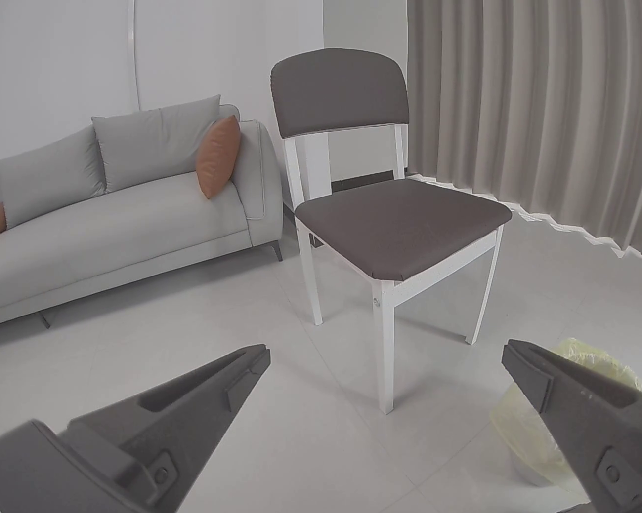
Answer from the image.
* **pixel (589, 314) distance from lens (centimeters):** 60
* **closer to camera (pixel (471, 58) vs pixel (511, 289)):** pixel (511, 289)
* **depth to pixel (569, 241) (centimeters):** 98
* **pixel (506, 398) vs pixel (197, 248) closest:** pixel (506, 398)
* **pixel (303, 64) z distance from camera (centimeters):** 50
